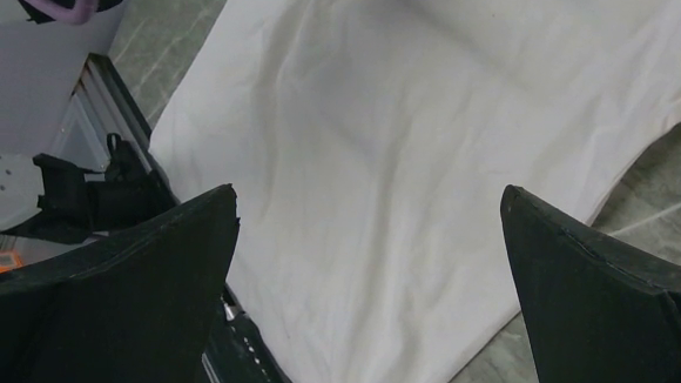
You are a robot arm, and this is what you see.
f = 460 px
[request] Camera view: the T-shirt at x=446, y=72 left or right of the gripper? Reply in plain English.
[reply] With respect to the fingers, the T-shirt at x=446, y=72 is located on the right.
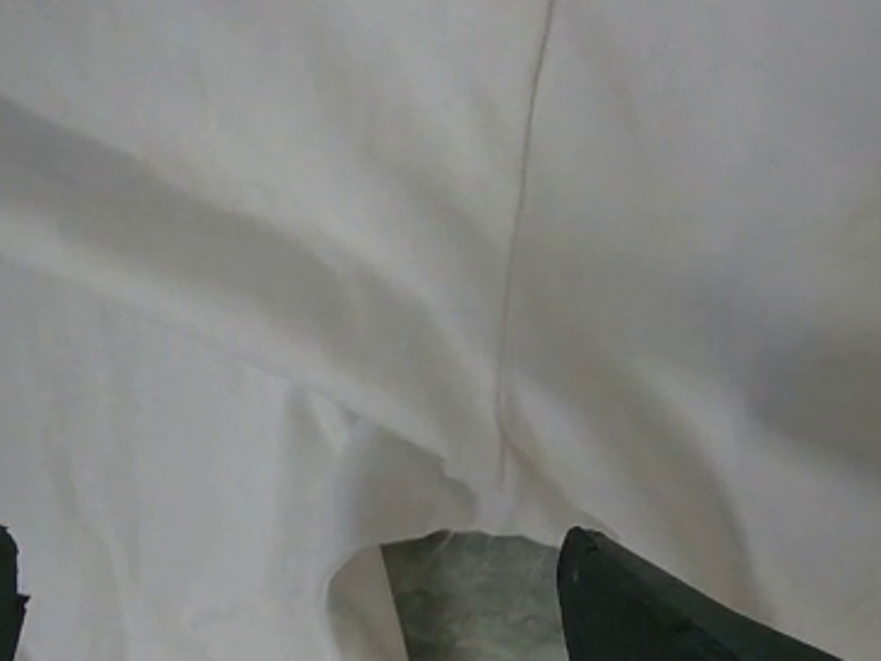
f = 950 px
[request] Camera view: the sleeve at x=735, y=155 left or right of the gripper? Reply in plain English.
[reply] With respect to the fingers, the sleeve at x=735, y=155 is located on the right.
